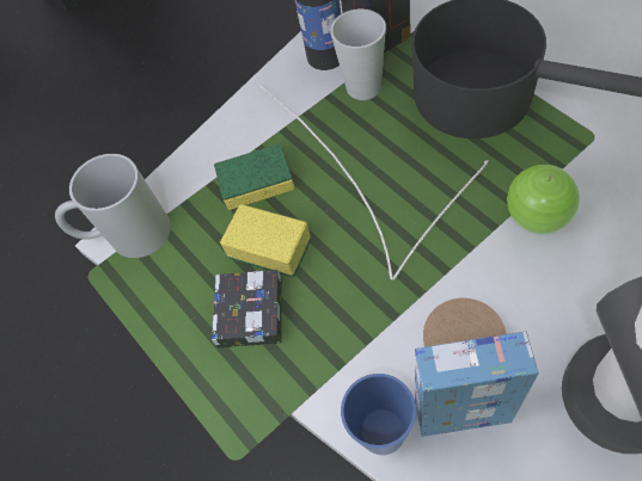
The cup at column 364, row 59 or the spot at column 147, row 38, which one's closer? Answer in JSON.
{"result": "cup at column 364, row 59"}
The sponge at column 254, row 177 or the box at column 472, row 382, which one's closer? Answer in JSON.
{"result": "box"}
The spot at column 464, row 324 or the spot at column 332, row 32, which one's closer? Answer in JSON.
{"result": "spot at column 464, row 324"}
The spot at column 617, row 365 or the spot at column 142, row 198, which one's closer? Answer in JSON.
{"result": "spot at column 617, row 365"}
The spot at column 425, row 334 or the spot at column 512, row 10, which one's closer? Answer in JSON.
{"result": "spot at column 425, row 334"}
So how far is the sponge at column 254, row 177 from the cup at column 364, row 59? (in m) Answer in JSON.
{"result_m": 0.211}
